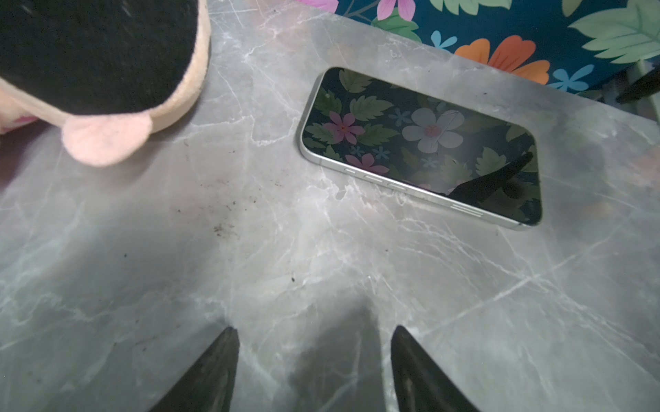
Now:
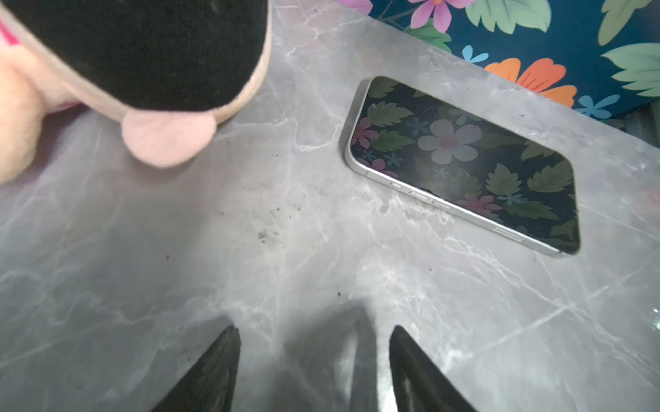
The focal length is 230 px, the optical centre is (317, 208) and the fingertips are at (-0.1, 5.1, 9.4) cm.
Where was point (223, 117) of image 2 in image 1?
[166, 118]
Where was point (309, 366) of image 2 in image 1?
[261, 351]
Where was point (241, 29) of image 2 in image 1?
[162, 30]
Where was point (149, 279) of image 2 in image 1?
[107, 277]
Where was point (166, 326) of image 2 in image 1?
[123, 320]
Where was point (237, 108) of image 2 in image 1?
[173, 106]
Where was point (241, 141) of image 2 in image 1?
[199, 142]
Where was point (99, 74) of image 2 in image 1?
[30, 84]
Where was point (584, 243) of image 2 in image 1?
[548, 214]
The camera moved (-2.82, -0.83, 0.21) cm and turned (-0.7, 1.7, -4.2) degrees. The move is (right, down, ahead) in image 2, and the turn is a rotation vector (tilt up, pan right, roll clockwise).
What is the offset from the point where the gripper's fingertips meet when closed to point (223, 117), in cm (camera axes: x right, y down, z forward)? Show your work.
In image 1: (166, 118)
Lens distortion: small
Without the rotation = (166, 118) rotated by (0.7, -1.7, 4.2) degrees = (163, 102)
Parallax in x = 163 - 223 = -60 px
Pixels from centre = 163 - 317 = -154 px
Depth = (focal length · move right - pixels from centre · move ahead) / parallax = (230 · (-2.82) - (-154) · 0.21) / (-60) = (-648.6 - (-32.34)) / (-60) = -616.26 / (-60) = 10.3 cm
Right of the camera ≈ -4.2 cm
Down from the camera ≈ -3.8 cm
Offset = (right, down, depth) - fingertips = (-4.2, -3.8, 10.3) - (-0.1, 5.1, 9.4) = (-4.1, -8.9, 0.9) cm
Between the fingers? no
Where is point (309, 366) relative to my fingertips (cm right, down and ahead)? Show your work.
In image 1: (261, 351)
Lens distortion: small
Without the rotation = (261, 351) rotated by (0.7, -1.7, 4.2) degrees = (244, 344)
Parallax in x = 244 - 309 = -65 px
Pixels from centre = 244 - 317 = -73 px
Depth = (focal length · move right - pixels from centre · move ahead) / parallax = (230 · (-2.82) - (-73) · 0.21) / (-65) = (-648.6 - (-15.33)) / (-65) = -633.27 / (-65) = 9.7 cm
Right of the camera ≈ -0.3 cm
Down from the camera ≈ 6.3 cm
Offset = (right, down, depth) - fingertips = (-0.3, 6.3, 9.7) - (-0.1, 5.1, 9.4) = (-0.2, 1.2, 0.3) cm
Between the fingers? maybe
